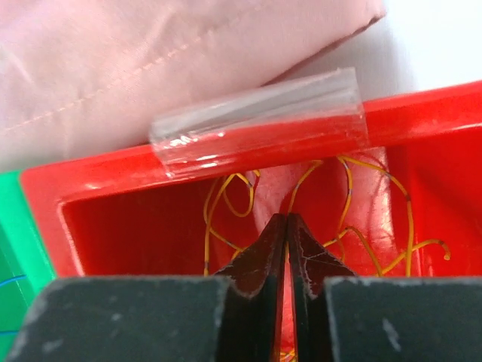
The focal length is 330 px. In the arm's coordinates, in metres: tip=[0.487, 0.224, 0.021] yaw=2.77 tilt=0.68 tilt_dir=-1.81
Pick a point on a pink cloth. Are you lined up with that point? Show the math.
Pink cloth: at (101, 63)
Where the gripper would land if lowered vertically: (286, 216)
Gap right in the picture ≈ -0.039 m
Gap up in the picture ≈ 0.060 m
Picture right, in the arm's axes = (cos(yaw), sin(yaw)) = (cos(2.77), sin(2.77)) = (-0.932, 0.363)
Picture up, in the arm's axes = (-sin(yaw), cos(yaw)) = (-0.363, -0.932)
Move = gap right × picture right + gap up × picture up = -0.039 × (-0.932, 0.363) + 0.060 × (-0.363, -0.932) = (0.015, -0.070) m
Goal = tip + move = (0.487, 0.224) + (0.015, -0.070) = (0.502, 0.154) m
Length of the move = √(0.015² + (-0.070)²) = 0.072 m
Lined up (within 0.02 m)? 0.072 ≥ 0.02, so no
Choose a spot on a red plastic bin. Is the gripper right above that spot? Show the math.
Red plastic bin: at (136, 231)
Where the gripper would land if lowered vertically: (286, 216)
Gap right in the picture ≈ -0.041 m
Gap up in the picture ≈ 0.011 m (measured in the arm's xy plane; from this camera angle, the point appears below the landing spot)
Picture right, in the arm's axes = (cos(yaw), sin(yaw)) = (cos(2.77), sin(2.77)) = (-0.932, 0.363)
Picture up, in the arm's axes = (-sin(yaw), cos(yaw)) = (-0.363, -0.932)
Move = gap right × picture right + gap up × picture up = -0.041 × (-0.932, 0.363) + 0.011 × (-0.363, -0.932) = (0.034, -0.025) m
Goal = tip + move = (0.487, 0.224) + (0.034, -0.025) = (0.521, 0.199) m
Length of the move = √(0.034² + (-0.025)²) = 0.042 m
Lined up (within 0.02 m)? 0.042 ≥ 0.02, so no
